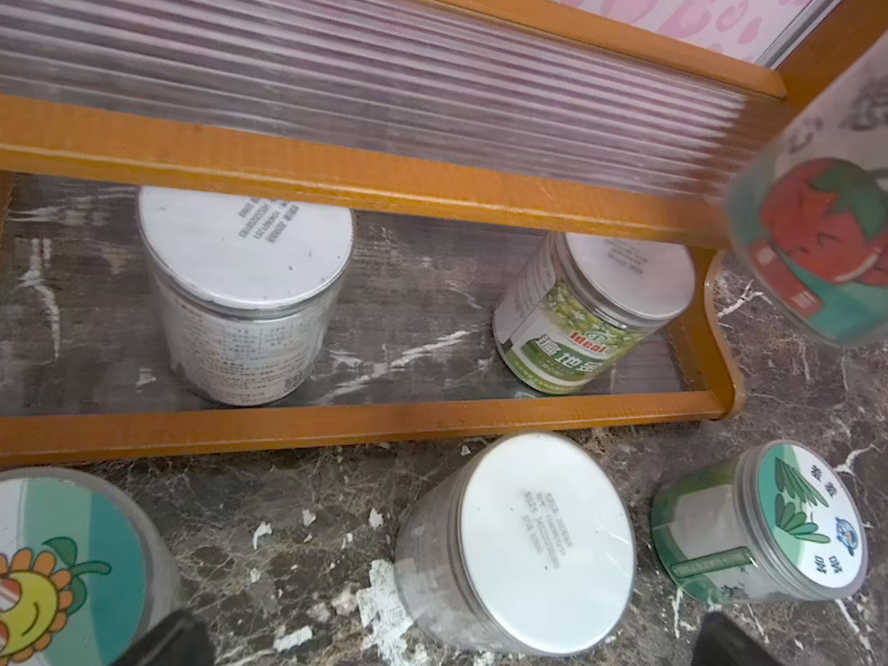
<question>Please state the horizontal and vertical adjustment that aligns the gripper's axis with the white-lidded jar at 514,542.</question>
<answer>right by 2.8 centimetres and down by 6.9 centimetres</answer>
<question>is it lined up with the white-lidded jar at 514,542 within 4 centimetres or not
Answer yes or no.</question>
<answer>no</answer>
